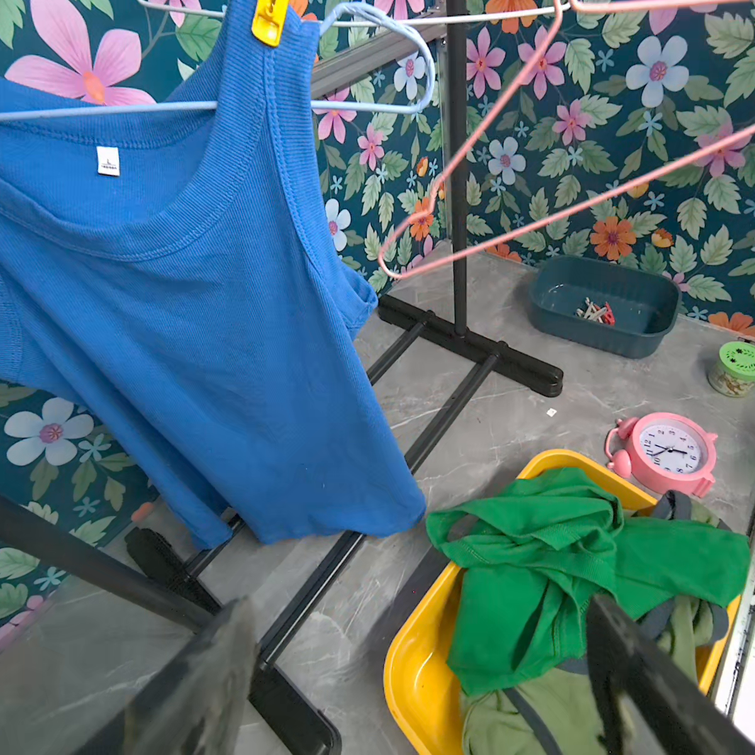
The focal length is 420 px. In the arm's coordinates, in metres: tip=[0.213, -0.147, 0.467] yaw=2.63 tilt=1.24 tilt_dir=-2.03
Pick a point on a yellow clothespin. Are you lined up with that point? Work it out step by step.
Yellow clothespin: at (268, 29)
Going straight down, the gripper lands: below the picture
Offset right in the picture ≈ -0.064 m
Offset up in the picture ≈ 0.215 m
Picture right, in the arm's axes = (cos(yaw), sin(yaw)) = (cos(2.63), sin(2.63)) = (-0.872, 0.490)
Picture up, in the arm's axes = (-sin(yaw), cos(yaw)) = (-0.490, -0.872)
Move = offset right * picture right + offset up * picture up = -0.064 * (-0.872, 0.490) + 0.215 * (-0.490, -0.872) = (-0.050, -0.219) m
Goal = tip + move = (0.213, -0.147) + (-0.050, -0.219) = (0.163, -0.366) m
Distance to move = sqrt((-0.050)^2 + (-0.219)^2) = 0.225 m
Lined up (within 0.02 m)? 0.225 >= 0.02, so no
